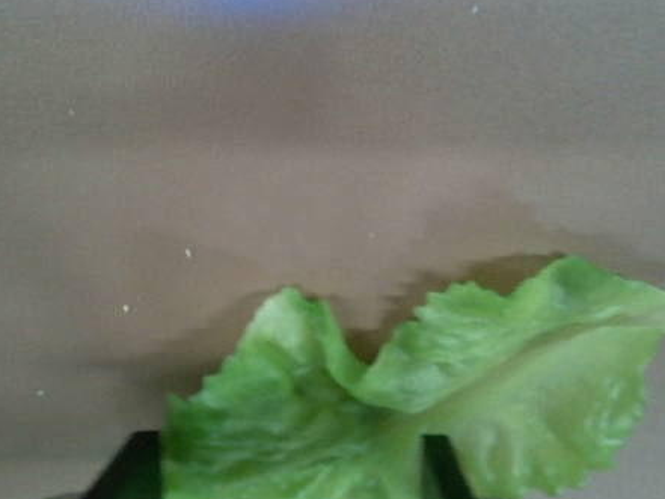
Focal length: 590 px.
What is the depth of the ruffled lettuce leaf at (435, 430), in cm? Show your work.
True size ~ 11.9 cm
Opposite edges: (164, 461), (643, 408)
Size in pixels = sqrt((643 - 164)**2 + (461 - 408)**2) = 482 px
Distance = focal length * true size / size in pixels = 590 * 11.9 / 482 = 14.6 cm
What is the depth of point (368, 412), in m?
0.146
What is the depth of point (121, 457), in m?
0.138
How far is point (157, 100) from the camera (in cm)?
12.2
